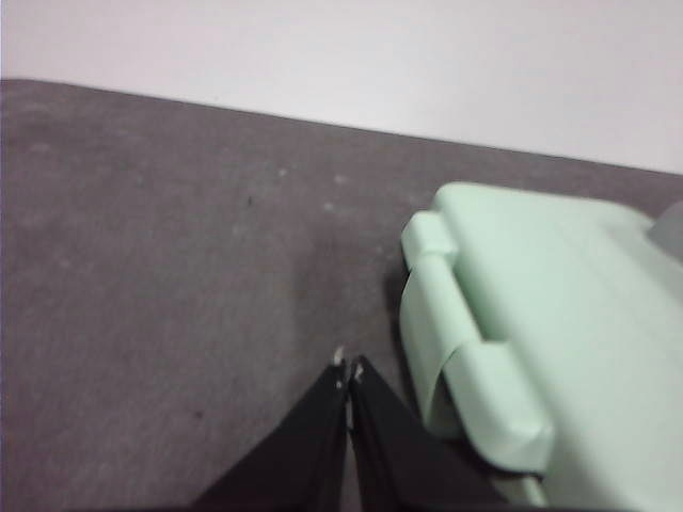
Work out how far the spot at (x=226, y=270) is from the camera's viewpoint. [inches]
about 14.0 inches

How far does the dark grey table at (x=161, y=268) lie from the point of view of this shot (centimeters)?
about 34.5 centimeters

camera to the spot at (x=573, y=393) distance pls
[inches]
about 7.4 inches

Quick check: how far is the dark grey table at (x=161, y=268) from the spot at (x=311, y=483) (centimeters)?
about 29.9 centimeters

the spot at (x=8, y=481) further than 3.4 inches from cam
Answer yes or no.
yes

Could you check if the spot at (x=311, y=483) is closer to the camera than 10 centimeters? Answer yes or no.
yes

